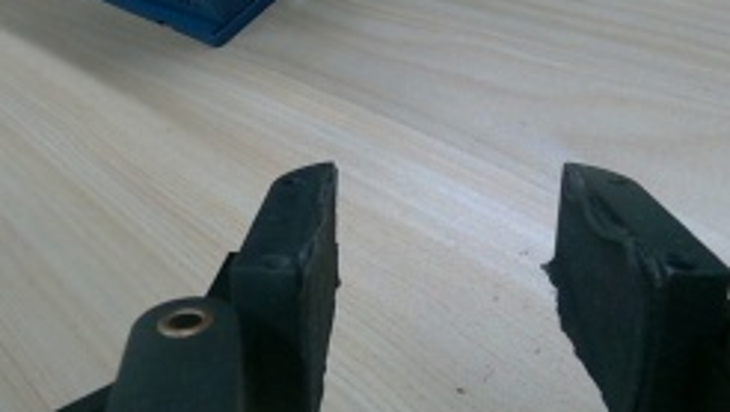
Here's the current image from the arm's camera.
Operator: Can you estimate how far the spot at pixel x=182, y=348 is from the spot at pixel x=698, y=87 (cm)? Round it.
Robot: That's roughly 19 centimeters.
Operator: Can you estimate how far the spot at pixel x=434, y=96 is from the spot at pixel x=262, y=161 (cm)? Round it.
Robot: That's roughly 7 centimeters.
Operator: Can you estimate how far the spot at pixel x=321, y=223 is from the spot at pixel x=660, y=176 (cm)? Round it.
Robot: That's roughly 14 centimeters.
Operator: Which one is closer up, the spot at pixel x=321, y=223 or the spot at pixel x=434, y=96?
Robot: The spot at pixel x=321, y=223 is in front.
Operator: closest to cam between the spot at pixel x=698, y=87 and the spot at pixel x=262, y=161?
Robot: The spot at pixel x=698, y=87 is nearer.
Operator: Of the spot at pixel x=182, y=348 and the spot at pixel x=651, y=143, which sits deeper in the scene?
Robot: That would be the spot at pixel x=651, y=143.
